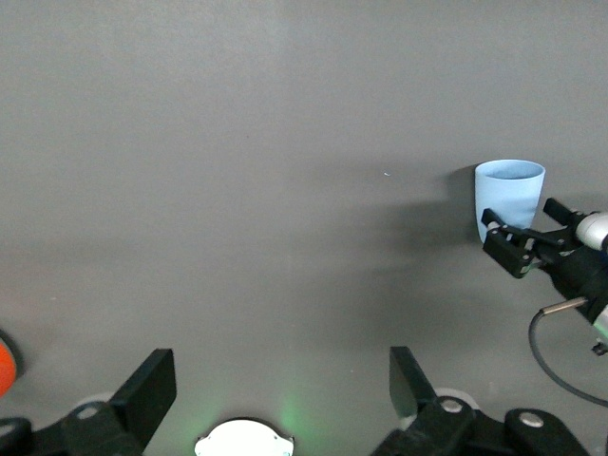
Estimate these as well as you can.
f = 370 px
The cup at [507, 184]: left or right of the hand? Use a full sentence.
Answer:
Horizontally, the cup at [507, 184] is offset from the gripper to the right.
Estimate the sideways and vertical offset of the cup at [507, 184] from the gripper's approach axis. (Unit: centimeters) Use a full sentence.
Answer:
Aligning the claw with the cup at [507, 184] in gripper coordinates takes 26 centimetres to the right and 10 centimetres up.
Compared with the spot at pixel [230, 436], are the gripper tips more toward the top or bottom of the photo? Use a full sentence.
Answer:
The gripper tips are closer to the top edge than the spot at pixel [230, 436].
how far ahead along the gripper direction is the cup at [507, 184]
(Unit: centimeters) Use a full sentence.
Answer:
Moving straight along its axis, the tool tip reaches the level of the cup at [507, 184] after 30 centimetres.
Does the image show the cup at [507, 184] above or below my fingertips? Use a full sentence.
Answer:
In the image, the cup at [507, 184] is above the fingertips.
